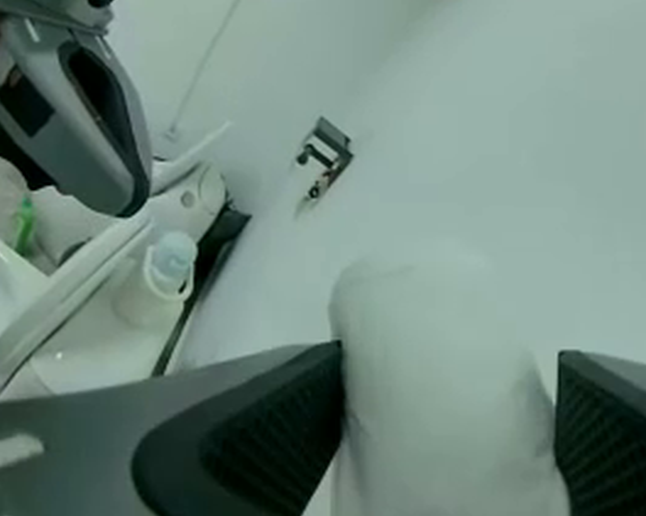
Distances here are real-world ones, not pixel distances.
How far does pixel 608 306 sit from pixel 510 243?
0.10 m

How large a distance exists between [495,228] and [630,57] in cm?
18.8

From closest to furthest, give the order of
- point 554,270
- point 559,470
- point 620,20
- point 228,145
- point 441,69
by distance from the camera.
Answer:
point 559,470
point 554,270
point 620,20
point 441,69
point 228,145

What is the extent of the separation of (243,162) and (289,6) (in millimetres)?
787

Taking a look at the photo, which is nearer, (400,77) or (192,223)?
(400,77)

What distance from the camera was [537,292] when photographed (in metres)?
0.19

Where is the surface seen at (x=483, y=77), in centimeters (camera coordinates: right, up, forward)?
(21.7, 25.6, 44.7)

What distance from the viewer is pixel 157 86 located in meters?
1.72

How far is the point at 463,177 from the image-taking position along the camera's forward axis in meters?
0.34

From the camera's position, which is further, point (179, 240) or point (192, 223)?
point (192, 223)

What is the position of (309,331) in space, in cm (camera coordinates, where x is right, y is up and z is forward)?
(-1.8, -9.0, 48.1)

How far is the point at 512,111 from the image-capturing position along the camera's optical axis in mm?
323

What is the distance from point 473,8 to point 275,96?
45.69 inches

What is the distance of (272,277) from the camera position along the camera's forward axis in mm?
822

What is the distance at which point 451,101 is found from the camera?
1.622 ft

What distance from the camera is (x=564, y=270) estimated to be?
0.595 ft

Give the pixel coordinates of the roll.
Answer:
(436, 487)

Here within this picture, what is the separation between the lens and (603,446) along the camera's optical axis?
0.201ft
